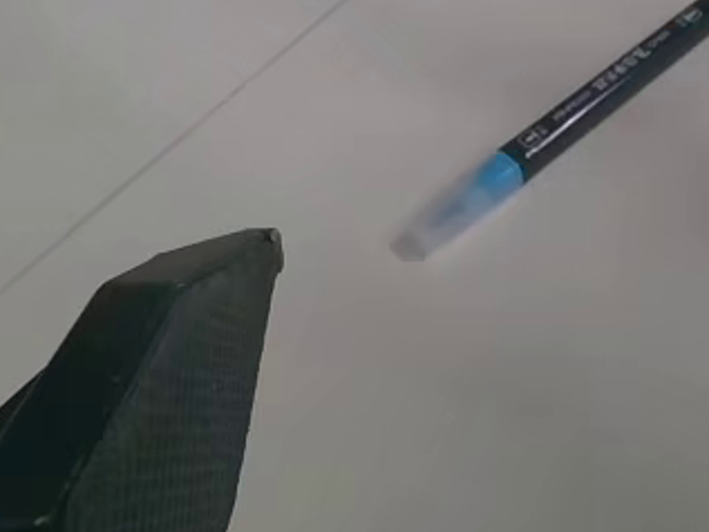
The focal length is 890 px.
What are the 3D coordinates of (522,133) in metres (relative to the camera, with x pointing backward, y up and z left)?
(-0.238, 0.036, -0.046)

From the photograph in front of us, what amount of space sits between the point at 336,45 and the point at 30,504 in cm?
24.6

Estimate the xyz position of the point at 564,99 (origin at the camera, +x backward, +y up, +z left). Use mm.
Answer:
(-250, 49, -61)

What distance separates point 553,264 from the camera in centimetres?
22.0

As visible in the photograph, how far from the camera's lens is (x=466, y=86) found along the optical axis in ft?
0.867

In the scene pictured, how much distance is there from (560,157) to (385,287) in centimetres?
6.0

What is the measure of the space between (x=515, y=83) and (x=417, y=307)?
0.260 ft

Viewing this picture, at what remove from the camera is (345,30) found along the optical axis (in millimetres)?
294

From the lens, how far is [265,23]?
1.008ft

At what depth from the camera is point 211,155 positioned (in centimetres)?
27.9

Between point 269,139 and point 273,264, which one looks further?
point 269,139

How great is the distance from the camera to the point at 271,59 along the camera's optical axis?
29.7cm

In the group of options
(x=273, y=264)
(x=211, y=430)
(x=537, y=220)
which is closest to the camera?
(x=211, y=430)

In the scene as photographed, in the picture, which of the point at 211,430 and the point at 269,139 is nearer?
the point at 211,430

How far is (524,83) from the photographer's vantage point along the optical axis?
10.16 inches

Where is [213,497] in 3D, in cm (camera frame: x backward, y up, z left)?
(-8.5, -2.1, 1.2)

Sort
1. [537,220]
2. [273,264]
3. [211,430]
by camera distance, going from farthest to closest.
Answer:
[537,220] → [273,264] → [211,430]

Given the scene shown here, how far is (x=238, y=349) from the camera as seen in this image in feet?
0.306

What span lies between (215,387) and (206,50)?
241 mm

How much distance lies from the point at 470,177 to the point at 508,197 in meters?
0.014

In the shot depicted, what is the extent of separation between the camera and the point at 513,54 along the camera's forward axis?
10.46 inches

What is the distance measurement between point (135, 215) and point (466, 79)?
0.349 ft
